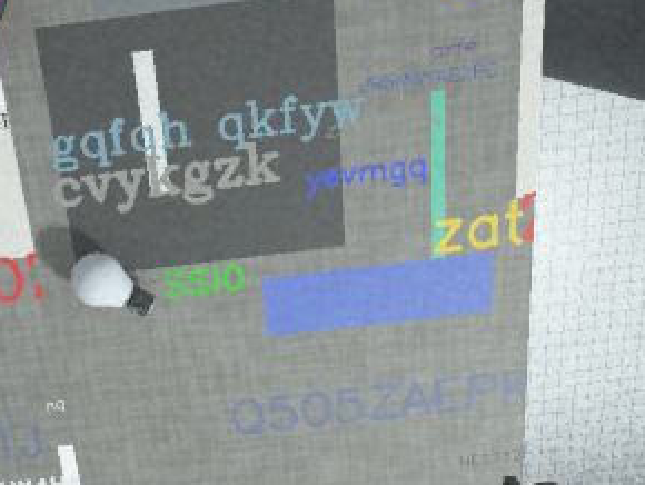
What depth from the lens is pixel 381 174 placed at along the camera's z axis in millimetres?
363

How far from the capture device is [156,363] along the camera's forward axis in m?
0.370

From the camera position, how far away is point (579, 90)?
119.8 centimetres

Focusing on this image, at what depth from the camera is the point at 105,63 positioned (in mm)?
329

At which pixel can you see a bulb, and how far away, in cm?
[110, 285], 33.3 cm

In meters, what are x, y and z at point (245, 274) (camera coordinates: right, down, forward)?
(-0.035, 0.014, 0.365)

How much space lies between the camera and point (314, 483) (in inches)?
15.86

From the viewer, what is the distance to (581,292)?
4.232 ft

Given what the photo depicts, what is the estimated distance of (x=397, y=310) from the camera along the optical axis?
382 millimetres

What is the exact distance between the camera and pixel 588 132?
1.218 meters

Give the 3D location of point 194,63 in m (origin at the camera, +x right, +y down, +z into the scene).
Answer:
(-0.052, -0.072, 0.335)
